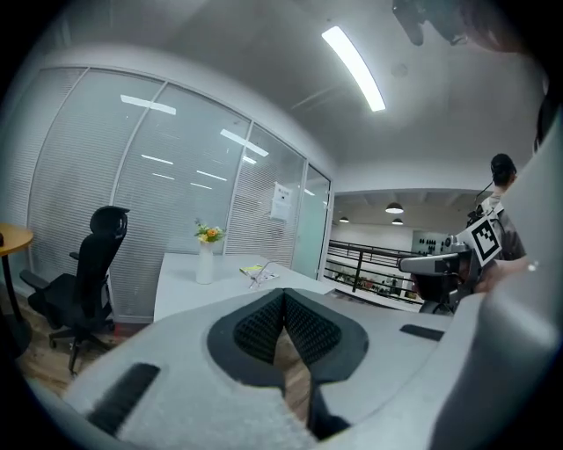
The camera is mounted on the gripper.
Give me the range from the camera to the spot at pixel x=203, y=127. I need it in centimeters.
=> 106 cm
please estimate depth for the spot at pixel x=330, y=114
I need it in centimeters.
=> 211 cm
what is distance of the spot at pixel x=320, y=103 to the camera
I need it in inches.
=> 68 in
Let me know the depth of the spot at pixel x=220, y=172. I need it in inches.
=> 49 in
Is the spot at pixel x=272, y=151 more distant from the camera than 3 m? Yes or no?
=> No
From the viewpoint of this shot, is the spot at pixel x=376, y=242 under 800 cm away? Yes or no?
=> Yes
